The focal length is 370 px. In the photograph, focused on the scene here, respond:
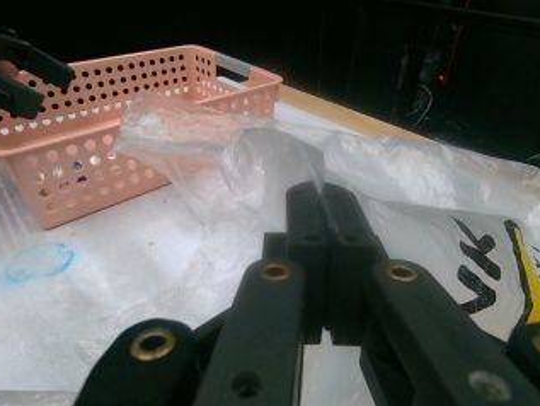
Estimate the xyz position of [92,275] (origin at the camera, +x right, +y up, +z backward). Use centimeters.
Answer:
(-13.7, -5.6, -29.1)

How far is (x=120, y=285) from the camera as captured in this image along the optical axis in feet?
0.927

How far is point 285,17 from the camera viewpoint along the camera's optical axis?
1.243 m

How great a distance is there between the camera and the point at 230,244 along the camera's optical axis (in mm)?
315

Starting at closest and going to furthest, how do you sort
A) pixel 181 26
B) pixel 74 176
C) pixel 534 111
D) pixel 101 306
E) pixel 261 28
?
pixel 101 306
pixel 74 176
pixel 181 26
pixel 261 28
pixel 534 111

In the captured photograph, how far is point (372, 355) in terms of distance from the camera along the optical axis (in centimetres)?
7.4

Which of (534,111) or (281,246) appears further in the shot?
(534,111)

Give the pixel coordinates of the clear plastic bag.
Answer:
(268, 159)

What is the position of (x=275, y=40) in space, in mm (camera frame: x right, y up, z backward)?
(19, 554, -1258)

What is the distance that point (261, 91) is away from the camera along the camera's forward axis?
0.406 metres

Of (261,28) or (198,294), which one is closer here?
(198,294)

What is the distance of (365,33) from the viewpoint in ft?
4.738

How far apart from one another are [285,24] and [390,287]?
1.342 meters

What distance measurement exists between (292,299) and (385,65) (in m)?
1.624

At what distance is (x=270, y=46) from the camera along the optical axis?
1258 mm

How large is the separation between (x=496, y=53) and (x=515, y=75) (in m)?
0.130

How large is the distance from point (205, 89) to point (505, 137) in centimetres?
144.5

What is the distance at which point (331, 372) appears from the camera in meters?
0.211
